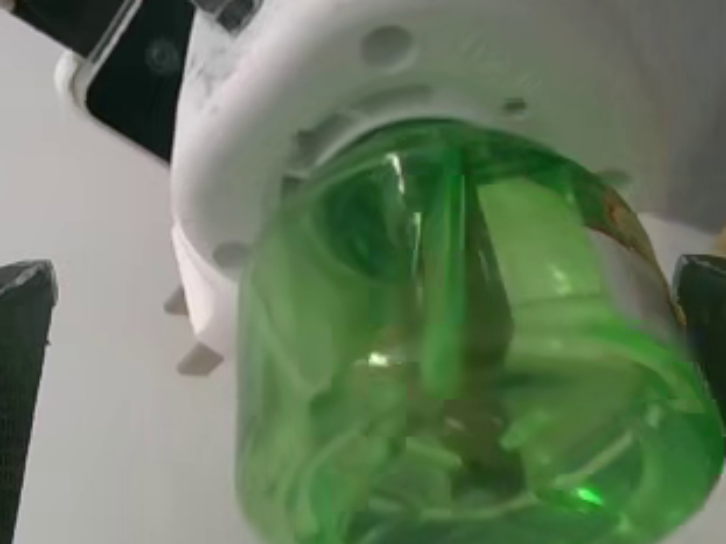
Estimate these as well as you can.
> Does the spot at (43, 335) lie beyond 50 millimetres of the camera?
yes
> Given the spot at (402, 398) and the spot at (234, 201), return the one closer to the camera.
the spot at (402, 398)
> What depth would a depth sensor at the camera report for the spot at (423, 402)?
approximately 84 millimetres
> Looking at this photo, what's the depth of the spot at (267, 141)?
approximately 101 millimetres
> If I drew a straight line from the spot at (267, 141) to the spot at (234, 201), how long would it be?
approximately 10 millimetres
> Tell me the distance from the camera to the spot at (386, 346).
approximately 84 millimetres
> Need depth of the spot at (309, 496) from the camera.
approximately 90 millimetres
